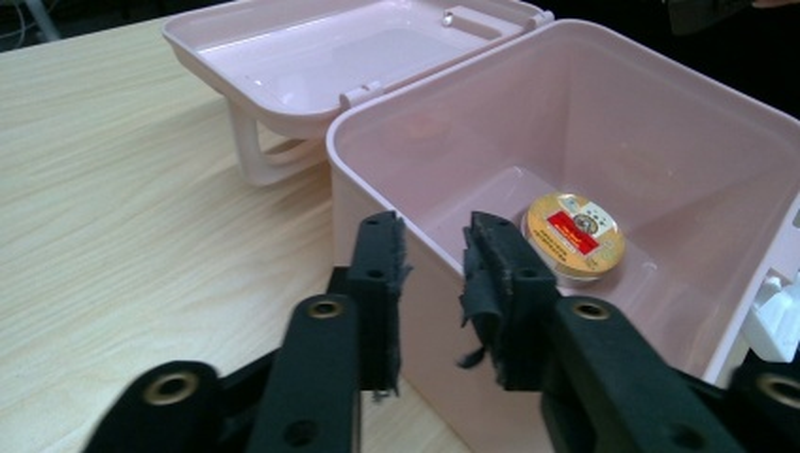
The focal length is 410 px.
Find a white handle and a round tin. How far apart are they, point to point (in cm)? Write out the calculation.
White handle: pixel (268, 167), depth ≈ 28.0 cm
Round tin: pixel (570, 231), depth ≈ 28.5 cm
Difference in the image plane ≈ 21.3 cm
Depth difference = 28.5 - 28.0 = 0.5 cm
Total distance = √(difference in the image plane² + depth difference²) = √(21.3² + 0.5²) = 21.3 cm
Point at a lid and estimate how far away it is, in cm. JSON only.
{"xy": [300, 57], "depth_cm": 28.2}
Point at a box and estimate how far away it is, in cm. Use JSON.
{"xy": [568, 114], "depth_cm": 30.3}
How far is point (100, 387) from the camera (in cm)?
21.3
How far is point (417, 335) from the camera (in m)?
0.186
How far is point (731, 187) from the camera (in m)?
0.248
